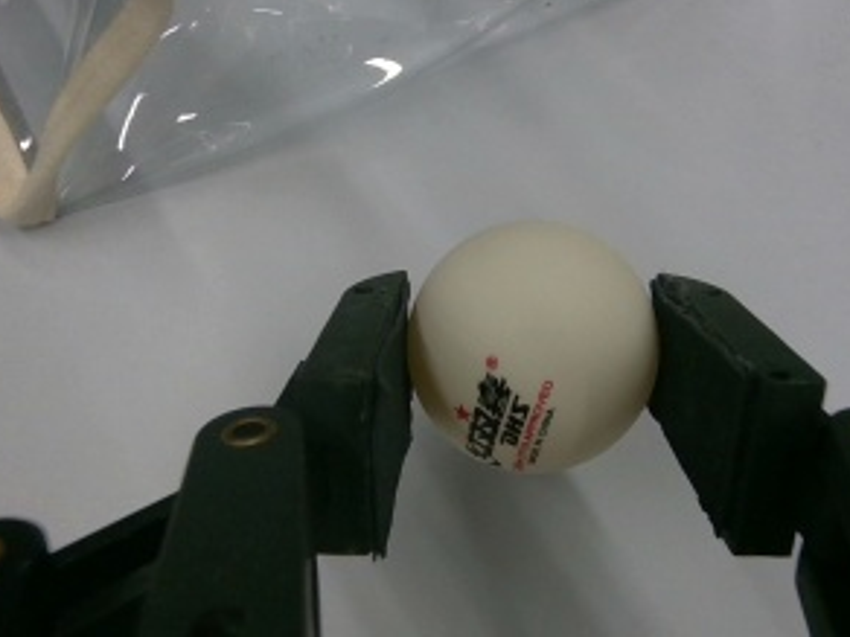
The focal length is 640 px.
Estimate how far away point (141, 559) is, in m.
0.063
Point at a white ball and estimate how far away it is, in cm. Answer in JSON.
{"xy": [534, 344], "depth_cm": 7.2}
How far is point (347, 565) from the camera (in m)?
0.120
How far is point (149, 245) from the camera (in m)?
0.146
